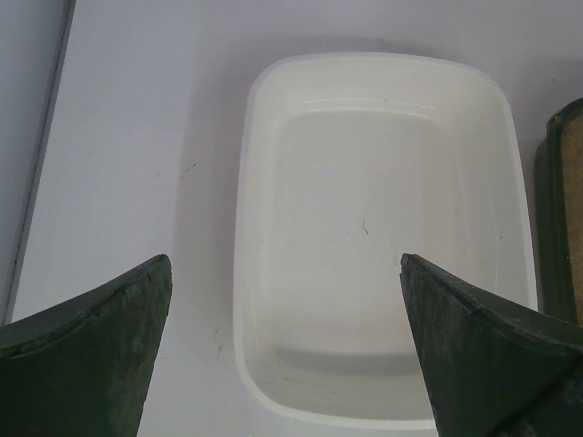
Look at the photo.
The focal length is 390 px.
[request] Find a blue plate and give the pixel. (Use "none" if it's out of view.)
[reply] none
